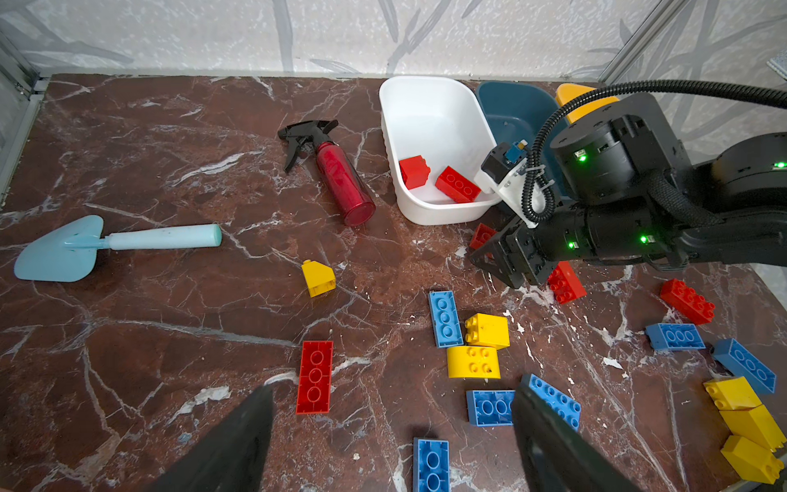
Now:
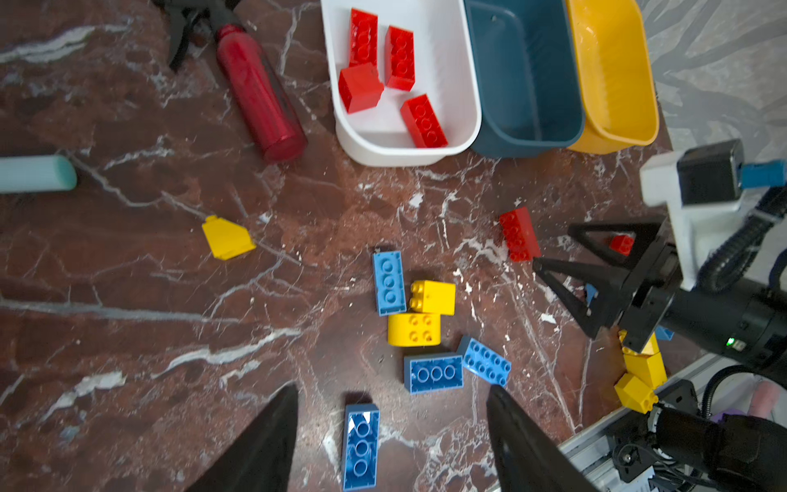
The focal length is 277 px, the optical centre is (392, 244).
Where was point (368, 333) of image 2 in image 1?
[429, 367]
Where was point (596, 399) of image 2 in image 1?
[701, 465]
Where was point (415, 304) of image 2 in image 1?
[470, 338]
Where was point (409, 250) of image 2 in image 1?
[460, 292]
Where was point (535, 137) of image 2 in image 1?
hidden
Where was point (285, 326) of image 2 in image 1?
[357, 355]
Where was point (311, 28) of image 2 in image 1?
[374, 142]
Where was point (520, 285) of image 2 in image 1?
[573, 328]
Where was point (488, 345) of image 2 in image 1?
[551, 385]
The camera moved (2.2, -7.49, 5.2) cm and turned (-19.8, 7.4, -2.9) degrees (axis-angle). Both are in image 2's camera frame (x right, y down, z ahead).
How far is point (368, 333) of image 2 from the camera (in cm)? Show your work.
Match in image 1: (429, 367)
Lens distortion: small, but non-square pixels can throw off triangulation
Estimated depth ≈ 30.5 cm
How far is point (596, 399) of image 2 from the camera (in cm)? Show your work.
Match in image 1: (701, 465)
Lens distortion: small, but non-square pixels can throw off triangulation
Estimated depth ≈ 39.6 cm
